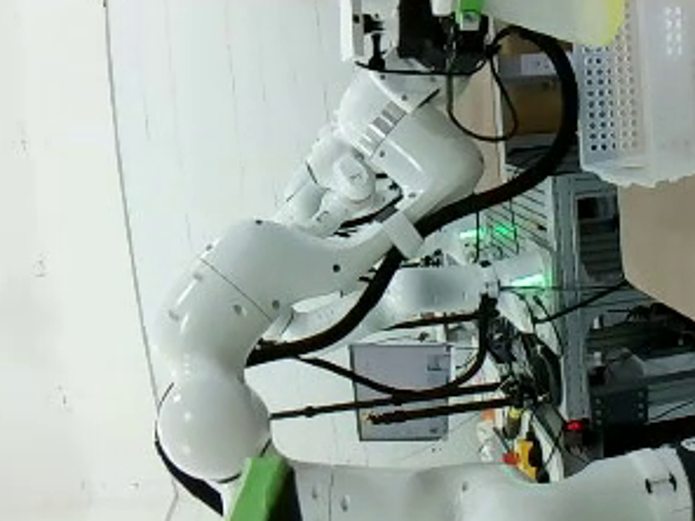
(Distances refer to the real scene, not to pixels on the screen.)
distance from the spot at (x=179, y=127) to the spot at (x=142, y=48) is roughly 0.50m
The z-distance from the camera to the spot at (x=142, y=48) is 4.60m.
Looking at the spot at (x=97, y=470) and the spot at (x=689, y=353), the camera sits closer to the spot at (x=689, y=353).
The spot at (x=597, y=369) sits 2.21m from the camera.
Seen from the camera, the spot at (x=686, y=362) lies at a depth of 2.09m.
